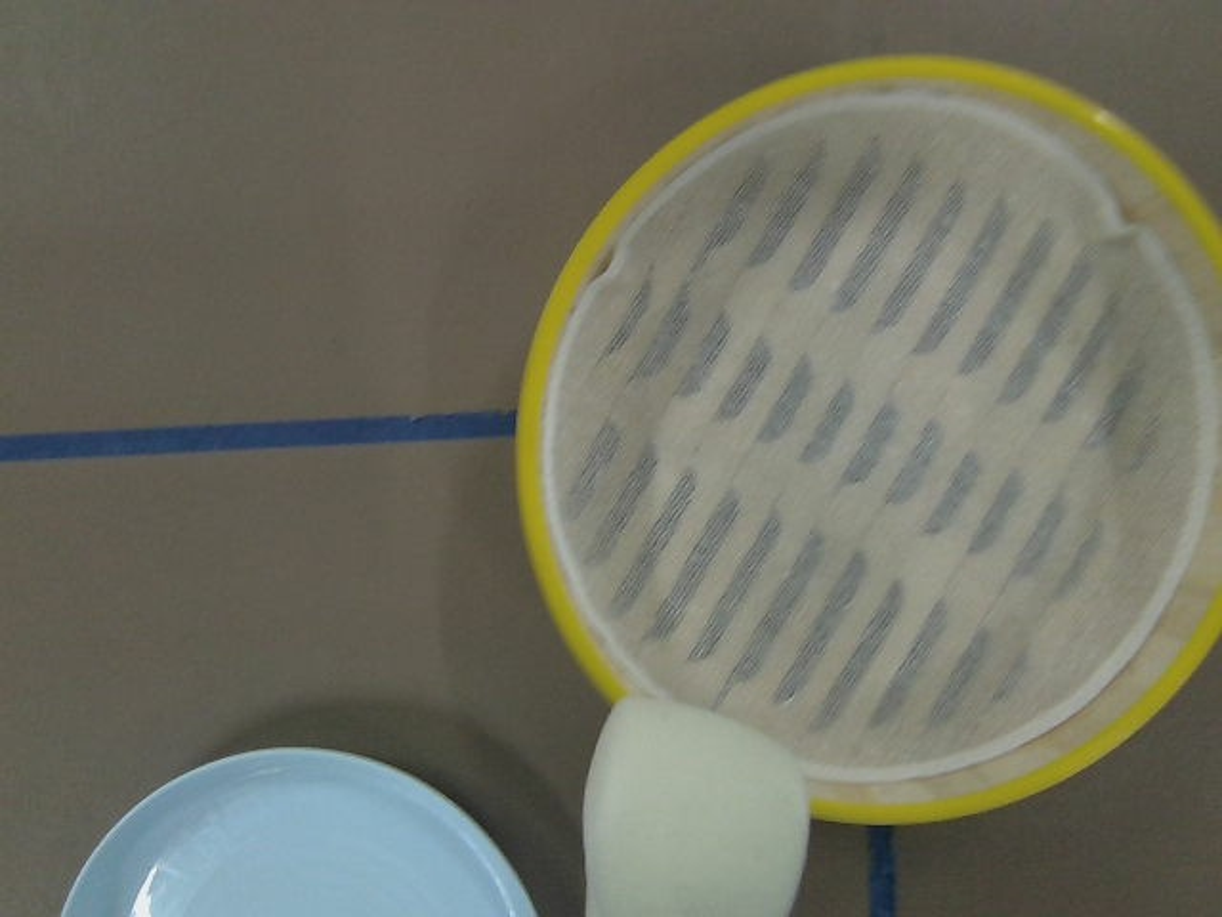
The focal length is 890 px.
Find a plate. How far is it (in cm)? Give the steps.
Position in the image: (277, 831)
Endpoints: (109, 832), (484, 832)
Apparent size = 484 − 109 = 375 px
Actual size ≈ 13.5 cm
Distance from the camera = focal length × actual size ÷ apparent size = 890 × 13.5 ÷ 375 = 32.0 cm
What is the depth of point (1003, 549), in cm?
29.3
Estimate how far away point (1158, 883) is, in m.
0.311
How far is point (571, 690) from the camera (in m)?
0.328
